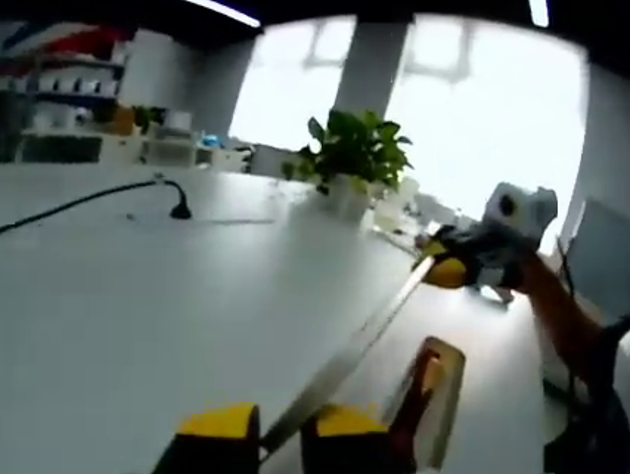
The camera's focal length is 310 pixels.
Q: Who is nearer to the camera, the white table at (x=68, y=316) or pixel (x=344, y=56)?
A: The white table at (x=68, y=316)
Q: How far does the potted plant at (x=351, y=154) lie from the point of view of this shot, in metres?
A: 1.03 metres
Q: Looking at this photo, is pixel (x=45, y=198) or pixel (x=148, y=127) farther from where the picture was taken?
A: Pixel (x=148, y=127)
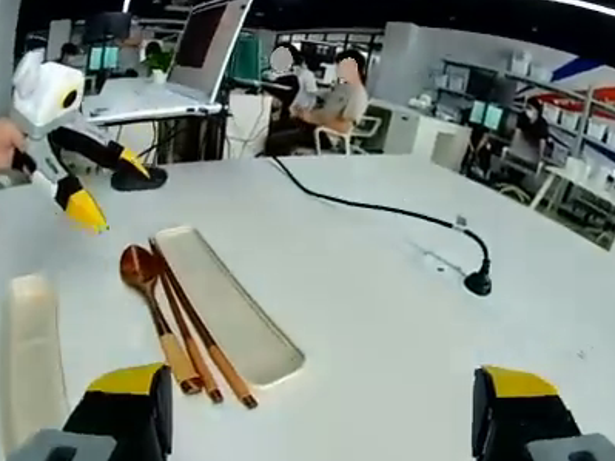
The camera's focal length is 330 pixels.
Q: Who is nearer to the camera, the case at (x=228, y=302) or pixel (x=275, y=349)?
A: Pixel (x=275, y=349)
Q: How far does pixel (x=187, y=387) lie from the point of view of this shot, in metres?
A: 0.20 metres
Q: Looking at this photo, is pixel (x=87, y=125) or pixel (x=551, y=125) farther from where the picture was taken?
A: Pixel (x=551, y=125)
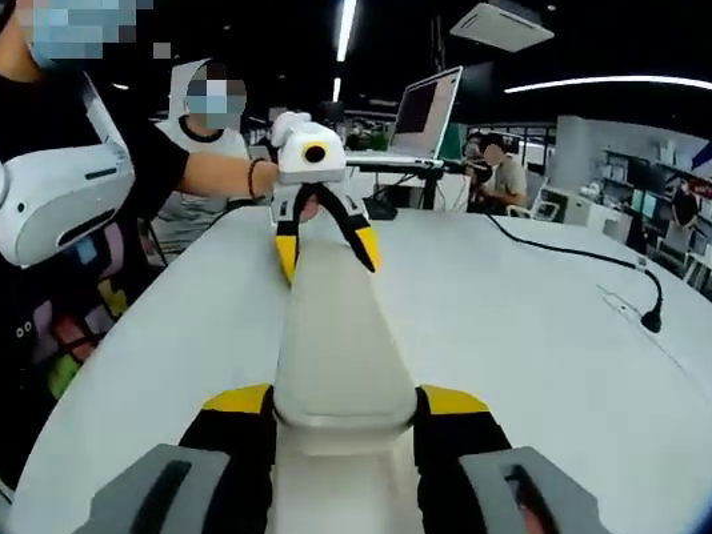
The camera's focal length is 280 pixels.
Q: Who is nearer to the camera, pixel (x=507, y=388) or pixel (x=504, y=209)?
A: Pixel (x=507, y=388)
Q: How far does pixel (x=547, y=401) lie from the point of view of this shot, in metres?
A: 0.15 metres
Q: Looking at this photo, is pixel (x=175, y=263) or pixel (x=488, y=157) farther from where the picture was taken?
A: Pixel (x=488, y=157)
